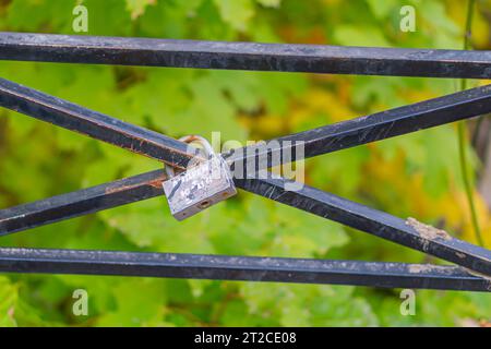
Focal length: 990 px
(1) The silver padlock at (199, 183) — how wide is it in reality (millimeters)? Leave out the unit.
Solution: 53
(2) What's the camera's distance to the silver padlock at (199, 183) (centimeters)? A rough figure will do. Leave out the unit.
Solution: 70
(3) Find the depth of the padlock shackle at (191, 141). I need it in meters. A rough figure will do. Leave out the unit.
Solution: 0.76
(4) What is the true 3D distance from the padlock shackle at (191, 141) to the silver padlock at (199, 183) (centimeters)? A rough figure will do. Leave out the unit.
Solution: 7
